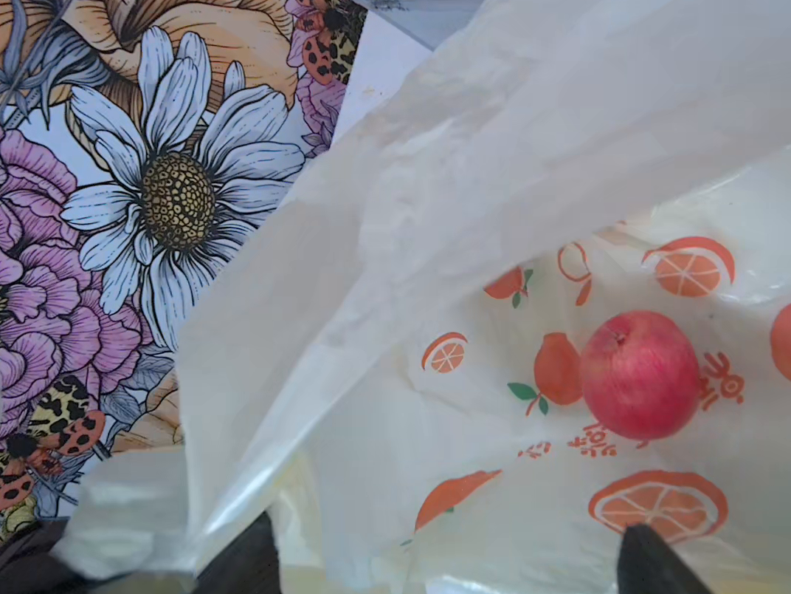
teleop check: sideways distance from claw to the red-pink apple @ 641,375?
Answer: Roughly 9.8 cm to the right for the red-pink apple @ 641,375.
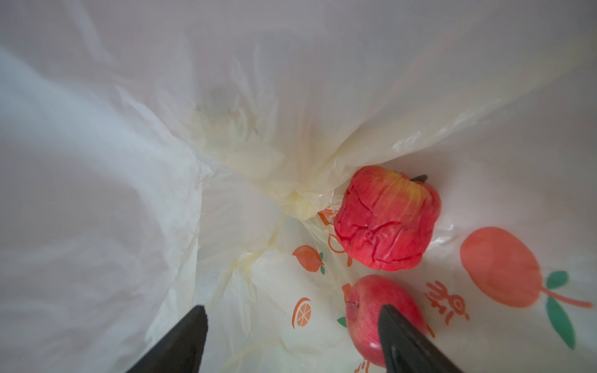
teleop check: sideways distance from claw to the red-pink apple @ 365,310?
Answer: Roughly 5.9 cm to the right for the red-pink apple @ 365,310.
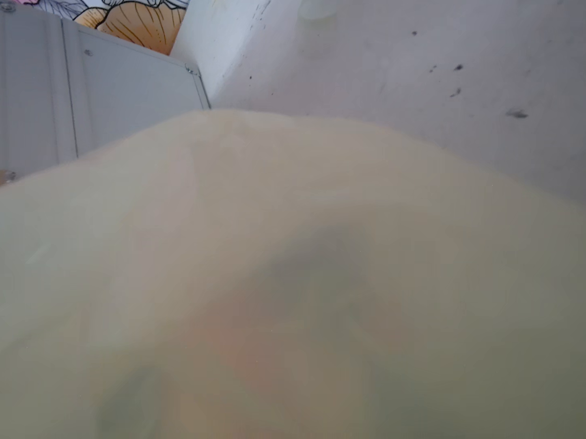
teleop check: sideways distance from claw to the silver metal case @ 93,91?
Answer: Roughly 12.2 cm to the left for the silver metal case @ 93,91.
